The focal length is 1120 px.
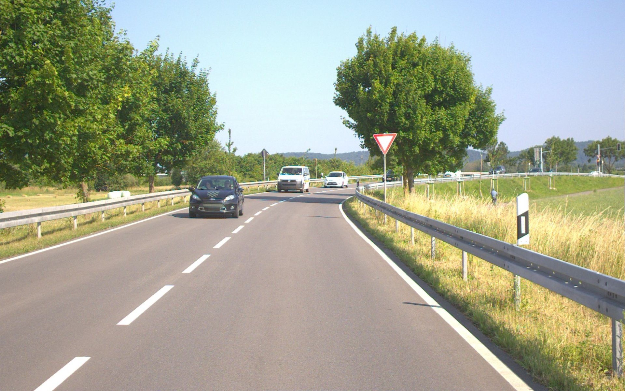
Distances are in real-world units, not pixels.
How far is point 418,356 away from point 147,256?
11494 mm

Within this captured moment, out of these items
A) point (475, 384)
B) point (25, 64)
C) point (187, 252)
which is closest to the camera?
point (475, 384)

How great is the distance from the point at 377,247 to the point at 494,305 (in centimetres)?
1114

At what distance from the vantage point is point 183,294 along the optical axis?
550 inches

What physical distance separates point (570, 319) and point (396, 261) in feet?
25.0

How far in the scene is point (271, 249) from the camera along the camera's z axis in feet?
73.5

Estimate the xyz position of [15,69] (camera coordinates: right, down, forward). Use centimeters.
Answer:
(-799, -328, 3024)

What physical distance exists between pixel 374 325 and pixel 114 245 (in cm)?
1233

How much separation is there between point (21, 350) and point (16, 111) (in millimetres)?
25270

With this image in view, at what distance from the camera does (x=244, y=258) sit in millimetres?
19634

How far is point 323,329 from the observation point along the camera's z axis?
1089cm

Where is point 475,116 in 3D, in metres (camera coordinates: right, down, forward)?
(8.44, -3.79, 56.96)

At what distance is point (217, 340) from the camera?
33.5 ft

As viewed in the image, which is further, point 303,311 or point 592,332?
point 303,311

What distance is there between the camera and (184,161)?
6094cm

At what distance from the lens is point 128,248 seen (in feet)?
72.3

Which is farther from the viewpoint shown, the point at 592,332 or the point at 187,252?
the point at 187,252

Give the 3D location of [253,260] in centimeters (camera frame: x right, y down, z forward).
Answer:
(-100, 118, 1937)

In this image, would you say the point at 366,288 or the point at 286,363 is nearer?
the point at 286,363

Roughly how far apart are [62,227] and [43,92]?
425 centimetres

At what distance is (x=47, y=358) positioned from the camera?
9076 mm

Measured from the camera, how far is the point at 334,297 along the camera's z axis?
543 inches

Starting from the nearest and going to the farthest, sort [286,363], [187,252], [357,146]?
[286,363] < [187,252] < [357,146]
